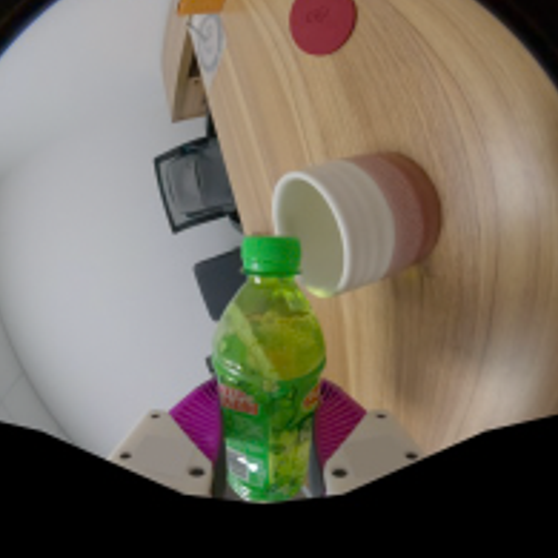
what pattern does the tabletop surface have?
wood grain

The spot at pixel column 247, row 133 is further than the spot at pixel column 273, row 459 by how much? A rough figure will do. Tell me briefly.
Estimated 9 inches.

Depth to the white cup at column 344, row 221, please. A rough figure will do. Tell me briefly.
The depth is 4 inches.

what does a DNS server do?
It translates domain names into IP addresses.

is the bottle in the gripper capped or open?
capped

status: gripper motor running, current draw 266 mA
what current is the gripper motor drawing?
The gripper motor is drawing 266 mA.

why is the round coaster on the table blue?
it's red, not blue

